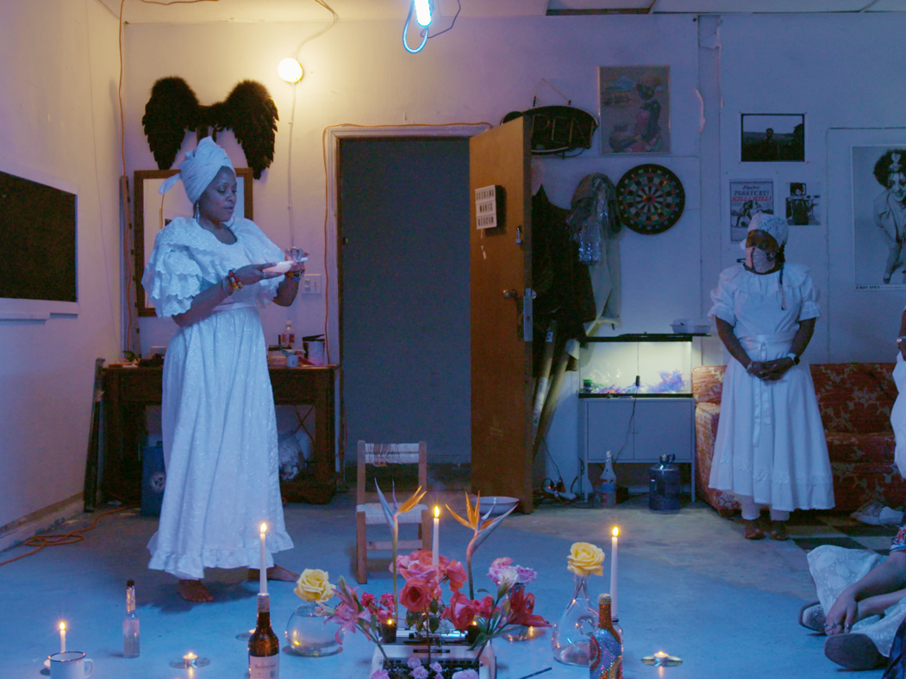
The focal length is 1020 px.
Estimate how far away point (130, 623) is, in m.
3.451
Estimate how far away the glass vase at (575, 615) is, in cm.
329.9
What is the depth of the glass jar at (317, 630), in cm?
366.6
